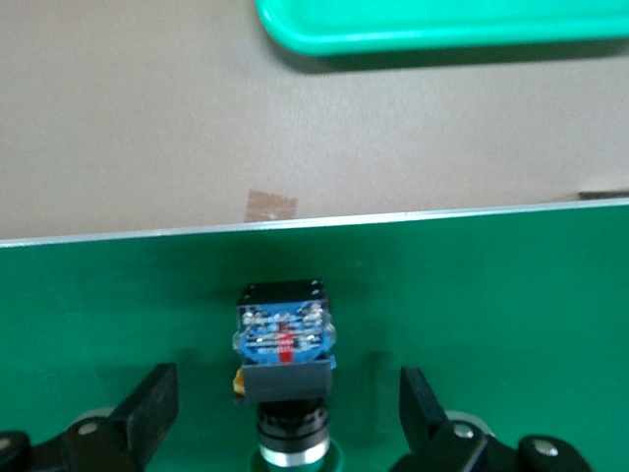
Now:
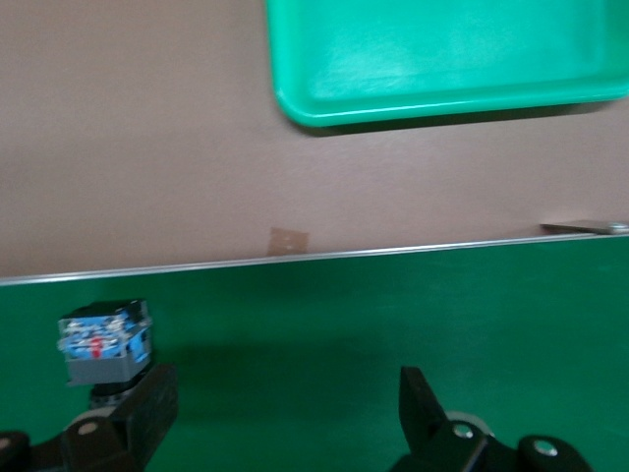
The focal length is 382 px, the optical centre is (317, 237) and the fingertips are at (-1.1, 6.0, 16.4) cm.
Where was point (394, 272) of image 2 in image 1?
[404, 246]
